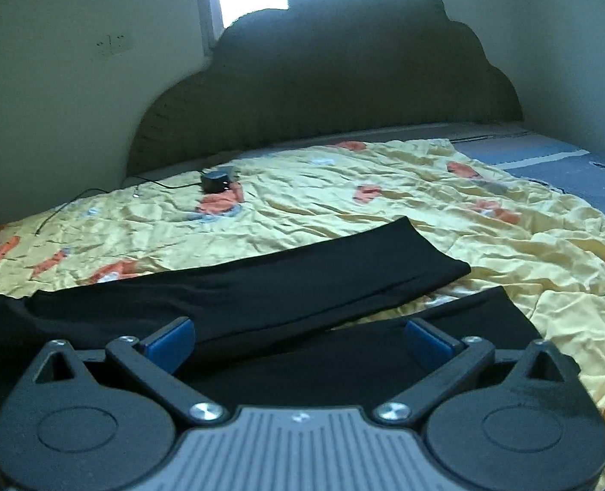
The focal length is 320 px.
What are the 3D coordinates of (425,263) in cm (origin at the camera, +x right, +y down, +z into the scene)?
(13.7, 2.0, 33.7)

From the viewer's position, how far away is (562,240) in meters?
0.312

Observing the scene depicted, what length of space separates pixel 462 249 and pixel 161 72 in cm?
119.9

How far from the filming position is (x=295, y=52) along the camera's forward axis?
110.7cm

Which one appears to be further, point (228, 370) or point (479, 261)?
point (479, 261)

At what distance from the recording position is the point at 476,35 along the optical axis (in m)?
1.341

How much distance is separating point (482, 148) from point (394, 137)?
0.375 meters

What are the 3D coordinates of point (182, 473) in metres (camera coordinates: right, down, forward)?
(-0.019, 0.036, 0.038)

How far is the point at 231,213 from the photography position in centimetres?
52.6

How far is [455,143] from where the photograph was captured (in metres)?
1.058

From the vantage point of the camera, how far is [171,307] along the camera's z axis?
318 mm

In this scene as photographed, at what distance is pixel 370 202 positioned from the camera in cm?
51.6

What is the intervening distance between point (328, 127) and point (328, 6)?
0.545m

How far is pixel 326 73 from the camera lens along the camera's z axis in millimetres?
1182

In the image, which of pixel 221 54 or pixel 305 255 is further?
pixel 221 54

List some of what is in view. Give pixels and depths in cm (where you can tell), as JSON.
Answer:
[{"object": "cable", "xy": [174, 187]}, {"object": "yellow floral bedspread", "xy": [397, 194], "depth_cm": 52.1}, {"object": "dark headboard", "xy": [333, 91], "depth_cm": 122.3}]

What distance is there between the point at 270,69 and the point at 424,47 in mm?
784

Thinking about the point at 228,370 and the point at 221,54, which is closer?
the point at 228,370
